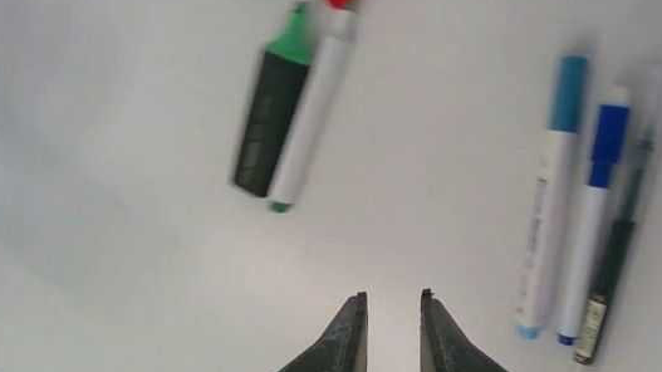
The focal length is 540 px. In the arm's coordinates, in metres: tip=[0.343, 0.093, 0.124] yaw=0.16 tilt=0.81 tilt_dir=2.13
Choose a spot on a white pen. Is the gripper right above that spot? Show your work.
White pen: at (616, 103)
Where the gripper would land: (488, 245)
Offset right in the image ≈ 0.053 m
Offset up in the image ≈ 0.062 m
Image right, in the arm's axes = (cos(yaw), sin(yaw)) = (cos(0.16), sin(0.16)) = (0.987, 0.159)
Image up, in the arm's axes = (-sin(yaw), cos(yaw)) = (-0.159, 0.987)
Move = offset right × image right + offset up × image up = 0.053 × (0.987, 0.159) + 0.062 × (-0.159, 0.987) = (0.042, 0.070) m
New position = tip + move = (0.343, 0.093) + (0.042, 0.070) = (0.385, 0.163) m
Distance to move = √(0.042² + 0.070²) = 0.082 m
Lined up (within 0.02 m)? 0.082 ≥ 0.02, so no
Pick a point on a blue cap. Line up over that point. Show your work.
Blue cap: at (574, 63)
Where the gripper would land: (488, 245)
Offset right in the image ≈ 0.036 m
Offset up in the image ≈ 0.078 m
Image right, in the arm's axes = (cos(yaw), sin(yaw)) = (cos(0.16), sin(0.16)) = (0.987, 0.159)
Image up, in the arm's axes = (-sin(yaw), cos(yaw)) = (-0.159, 0.987)
Move = offset right × image right + offset up × image up = 0.036 × (0.987, 0.159) + 0.078 × (-0.159, 0.987) = (0.023, 0.083) m
New position = tip + move = (0.343, 0.093) + (0.023, 0.083) = (0.366, 0.176) m
Distance to move = √(0.023² + 0.083²) = 0.086 m
Lined up to begin with (within 0.02 m)? 0.086 ≥ 0.02, so no
